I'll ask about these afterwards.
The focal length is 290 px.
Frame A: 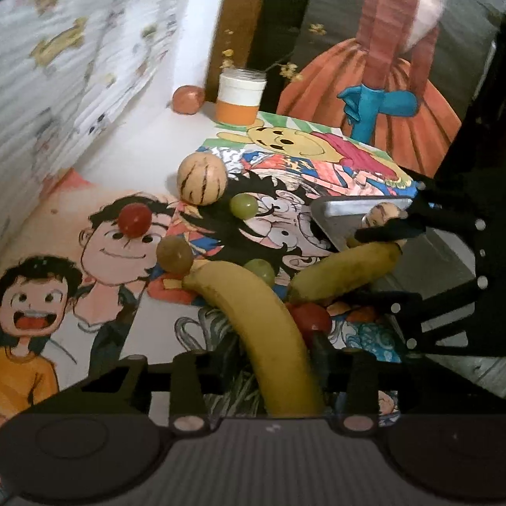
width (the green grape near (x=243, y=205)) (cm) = 2.7
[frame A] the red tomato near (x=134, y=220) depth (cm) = 21.1
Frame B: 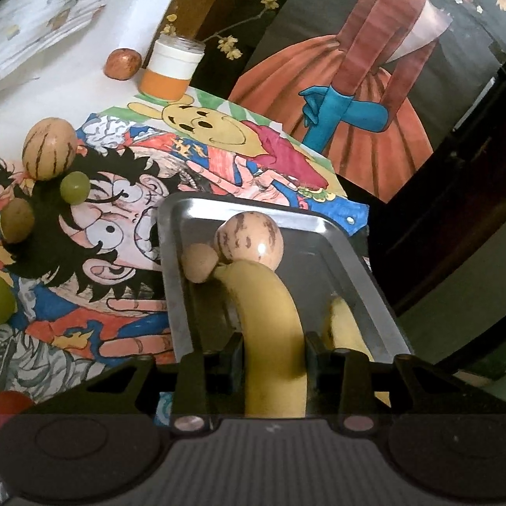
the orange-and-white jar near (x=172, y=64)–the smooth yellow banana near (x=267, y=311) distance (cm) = 41.1
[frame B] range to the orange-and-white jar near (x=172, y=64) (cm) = 33.6
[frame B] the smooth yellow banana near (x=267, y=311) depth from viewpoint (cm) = 15.0
